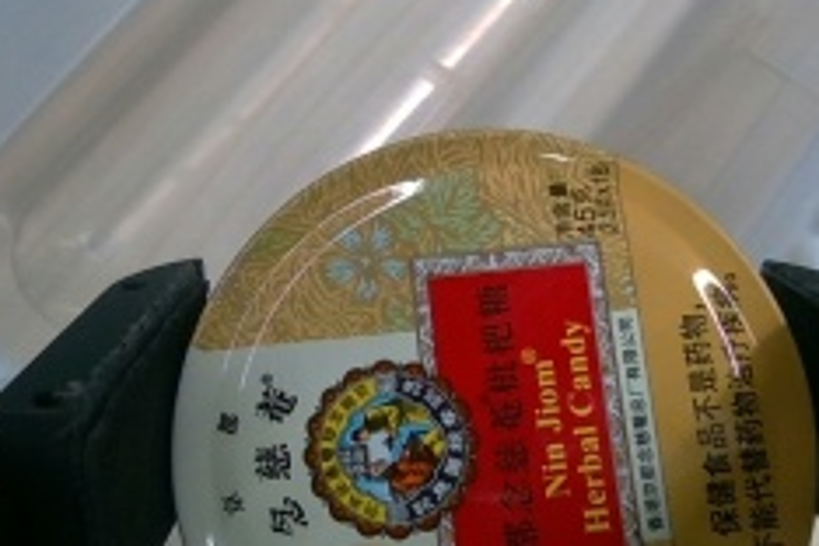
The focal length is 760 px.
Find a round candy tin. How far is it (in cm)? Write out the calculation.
Position in the image: (498, 428)
Endpoints: (180, 404), (806, 404)
Size in the image = 806 - 180 = 626 px
True size ≈ 6.5 cm
Distance from the camera = focal length · true size / size in the image = 760 · 6.5 / 626 = 7.9 cm
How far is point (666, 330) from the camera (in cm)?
7.9
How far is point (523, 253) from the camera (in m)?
0.080
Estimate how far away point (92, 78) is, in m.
0.261
